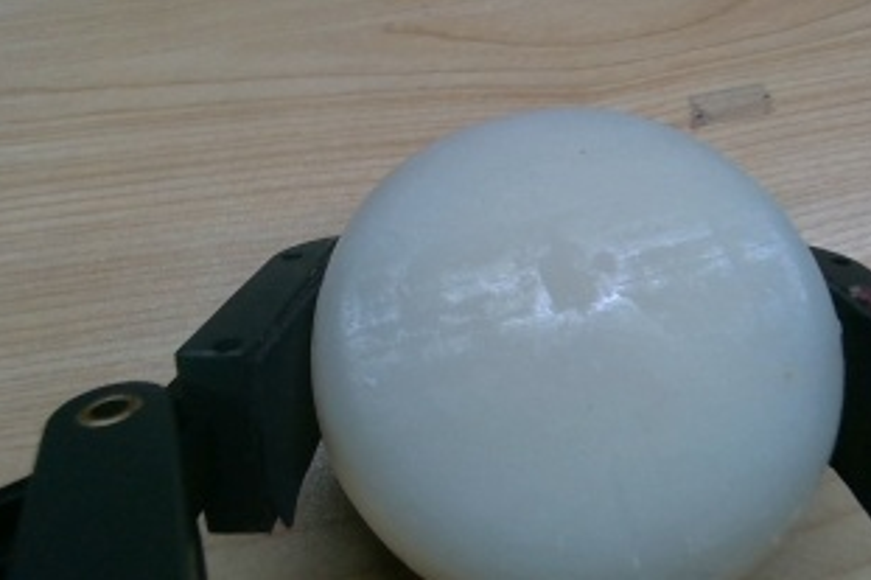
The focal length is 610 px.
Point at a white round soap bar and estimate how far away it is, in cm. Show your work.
Pixel: (581, 348)
Opposite edges: (315, 344), (838, 344)
Size in the image = 838 - 315 = 523 px
Actual size ≈ 6.3 cm
Distance from the camera = focal length * actual size / size in the image = 610 * 6.3 / 523 = 7.3 cm
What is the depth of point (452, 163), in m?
0.079
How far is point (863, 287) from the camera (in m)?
0.080
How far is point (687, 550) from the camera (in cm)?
6.2
